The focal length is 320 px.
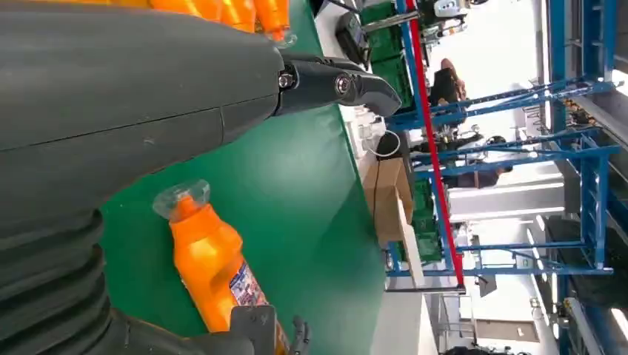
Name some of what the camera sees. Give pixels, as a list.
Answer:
- bottle (211, 266)

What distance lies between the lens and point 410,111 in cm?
252.3

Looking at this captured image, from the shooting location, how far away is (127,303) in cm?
30.3

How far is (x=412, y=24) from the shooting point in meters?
2.129
